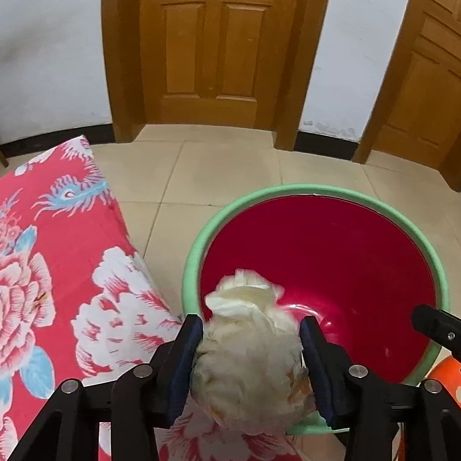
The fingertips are 2.9 cm off the work surface.
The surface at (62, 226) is 0.0 cm above the work surface.
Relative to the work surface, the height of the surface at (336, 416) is 8.2 cm.
